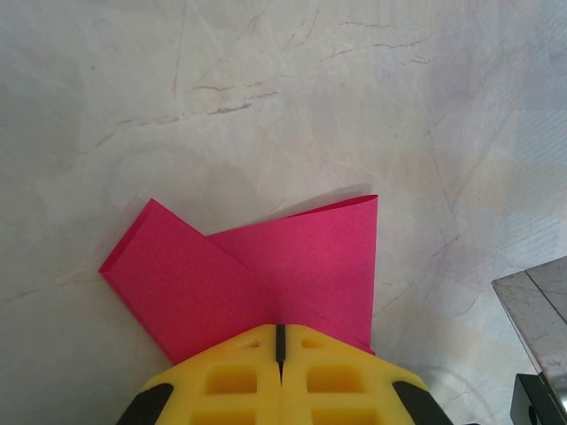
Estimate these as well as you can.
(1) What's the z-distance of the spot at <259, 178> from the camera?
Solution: Approx. 0.081 meters
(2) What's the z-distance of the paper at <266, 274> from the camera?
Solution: Approx. 0.089 meters
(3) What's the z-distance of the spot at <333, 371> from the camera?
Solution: Approx. 0.071 meters
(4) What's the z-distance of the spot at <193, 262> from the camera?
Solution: Approx. 0.075 meters
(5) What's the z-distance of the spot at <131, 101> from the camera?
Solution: Approx. 0.060 meters
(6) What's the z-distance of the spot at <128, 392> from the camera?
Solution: Approx. 0.071 meters
